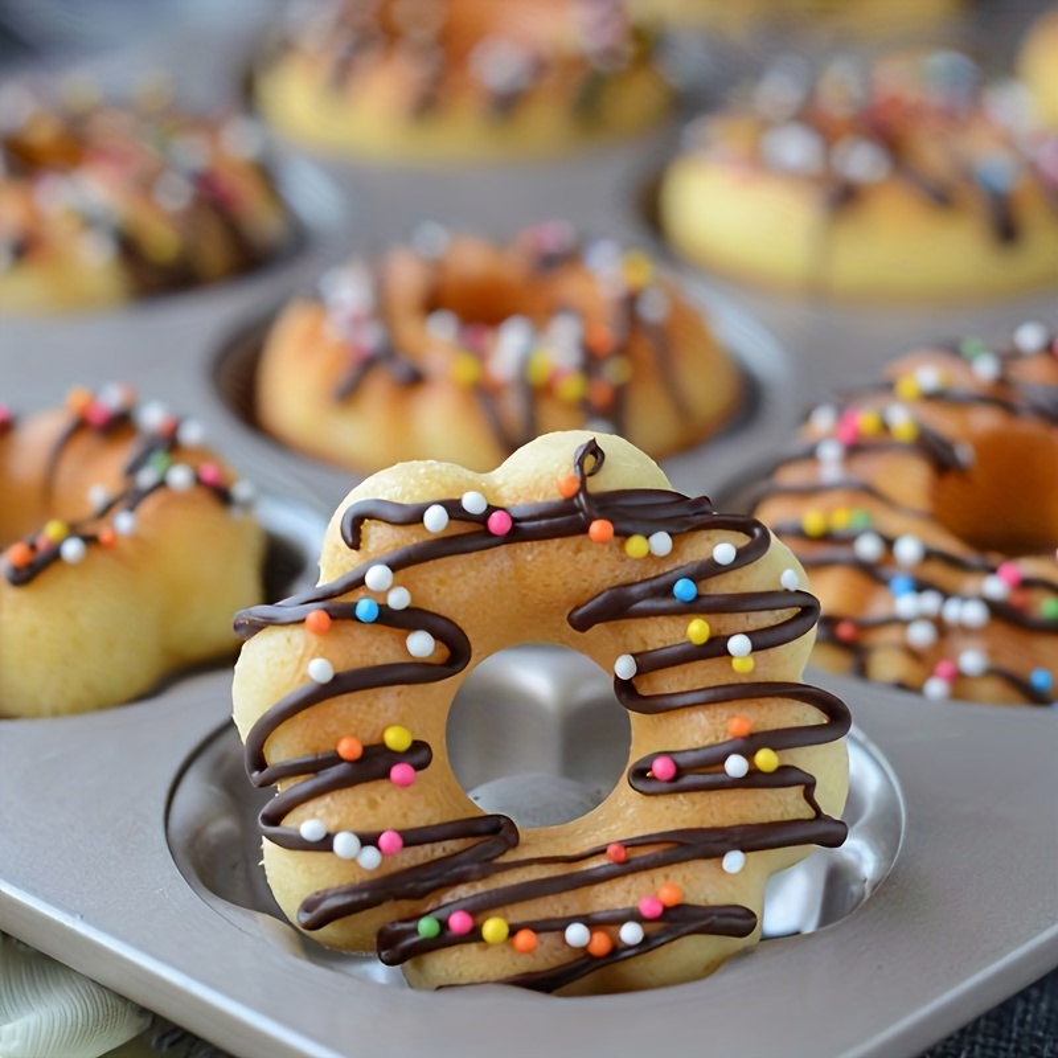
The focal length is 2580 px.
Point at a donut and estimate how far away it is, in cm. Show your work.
Location: (605, 606)
Opposite edges: (245, 733), (848, 717)
Apparent span = √((848 − 245)² + (733 − 717)²) = 603 px
Actual span ≈ 7.2 cm
Depth = focal length × actual span ÷ apparent span = 2580 × 7.2 ÷ 603 = 30.8 cm
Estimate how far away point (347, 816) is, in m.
0.305
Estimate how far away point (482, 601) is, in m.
0.309
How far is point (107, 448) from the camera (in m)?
0.405
